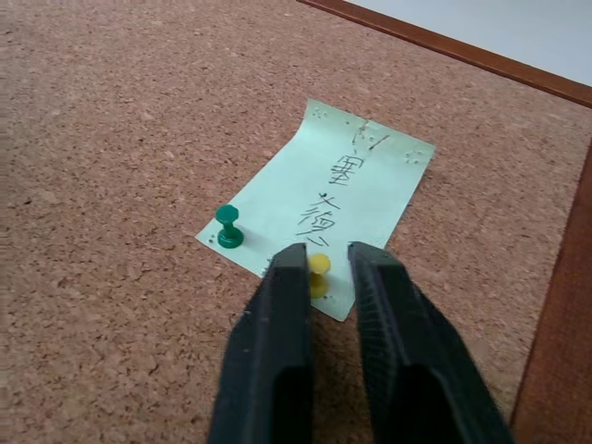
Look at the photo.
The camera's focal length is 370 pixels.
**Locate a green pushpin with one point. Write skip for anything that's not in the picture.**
(x=229, y=228)

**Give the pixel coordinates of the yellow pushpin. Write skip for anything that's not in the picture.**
(x=317, y=272)

